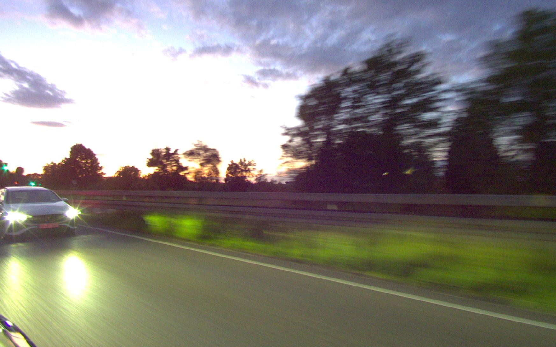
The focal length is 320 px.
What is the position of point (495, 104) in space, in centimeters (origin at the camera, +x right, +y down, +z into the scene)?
(1196, -369, 1789)

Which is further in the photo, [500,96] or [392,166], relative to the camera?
[392,166]

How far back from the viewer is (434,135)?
752 inches

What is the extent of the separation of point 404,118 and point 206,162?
818 inches

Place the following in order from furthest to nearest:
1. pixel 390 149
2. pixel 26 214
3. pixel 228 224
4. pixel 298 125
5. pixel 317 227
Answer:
1. pixel 298 125
2. pixel 390 149
3. pixel 26 214
4. pixel 228 224
5. pixel 317 227

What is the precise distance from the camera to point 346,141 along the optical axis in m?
23.0

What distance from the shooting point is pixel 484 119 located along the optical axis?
16.2 metres

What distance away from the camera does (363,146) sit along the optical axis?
21.0m

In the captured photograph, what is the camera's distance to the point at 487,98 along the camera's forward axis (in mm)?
17671

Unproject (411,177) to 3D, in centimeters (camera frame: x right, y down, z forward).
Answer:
(839, 23, 2013)

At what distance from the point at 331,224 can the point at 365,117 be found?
558 inches

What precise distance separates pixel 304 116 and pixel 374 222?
1668cm

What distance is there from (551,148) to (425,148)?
253 inches

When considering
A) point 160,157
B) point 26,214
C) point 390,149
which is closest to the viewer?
point 26,214

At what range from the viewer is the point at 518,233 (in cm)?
545

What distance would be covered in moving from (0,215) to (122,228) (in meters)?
3.55

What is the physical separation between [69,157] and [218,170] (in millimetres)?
58668

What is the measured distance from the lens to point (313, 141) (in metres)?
22.0

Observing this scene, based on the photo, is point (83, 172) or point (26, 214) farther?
point (83, 172)

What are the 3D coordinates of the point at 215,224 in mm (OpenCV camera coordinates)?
(-1791, 1427, 9049)

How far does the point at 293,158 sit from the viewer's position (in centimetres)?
2513

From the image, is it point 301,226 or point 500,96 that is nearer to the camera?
point 301,226

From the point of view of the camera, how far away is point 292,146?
1026 inches
